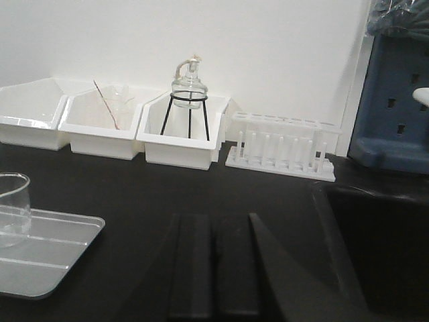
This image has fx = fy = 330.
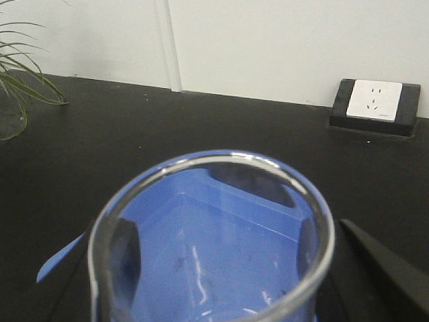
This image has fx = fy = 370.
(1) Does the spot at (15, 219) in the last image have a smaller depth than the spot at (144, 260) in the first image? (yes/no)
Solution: No.
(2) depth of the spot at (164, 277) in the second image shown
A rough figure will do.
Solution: 11 cm.
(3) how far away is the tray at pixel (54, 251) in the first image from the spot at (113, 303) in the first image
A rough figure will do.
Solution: 11 cm.
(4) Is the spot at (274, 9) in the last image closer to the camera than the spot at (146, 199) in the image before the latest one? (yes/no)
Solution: No.
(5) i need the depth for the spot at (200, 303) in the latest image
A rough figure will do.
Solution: 12 cm.
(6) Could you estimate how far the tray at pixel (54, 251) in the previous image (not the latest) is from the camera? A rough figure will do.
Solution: 38 cm.
